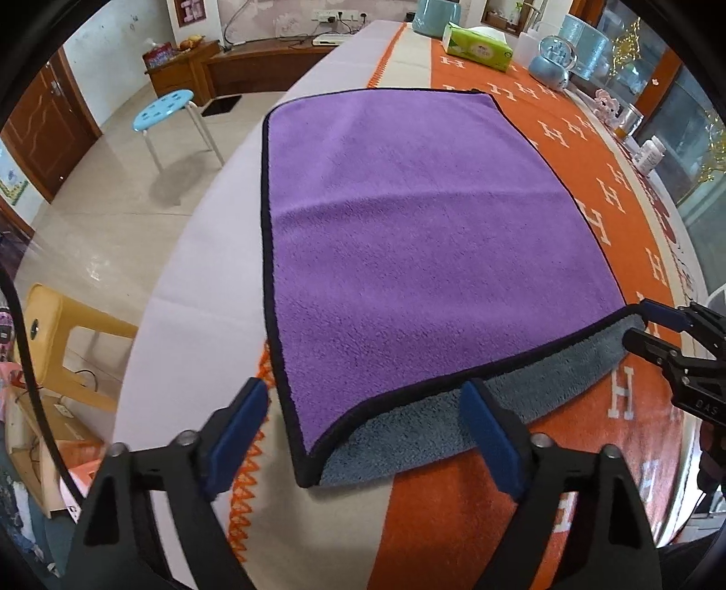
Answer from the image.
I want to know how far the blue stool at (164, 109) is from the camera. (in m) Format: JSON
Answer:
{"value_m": 0.727}
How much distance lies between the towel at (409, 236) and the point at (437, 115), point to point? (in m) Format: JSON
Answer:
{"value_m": 0.177}
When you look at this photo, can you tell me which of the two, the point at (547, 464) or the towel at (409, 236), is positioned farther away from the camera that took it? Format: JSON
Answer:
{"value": "towel at (409, 236)"}
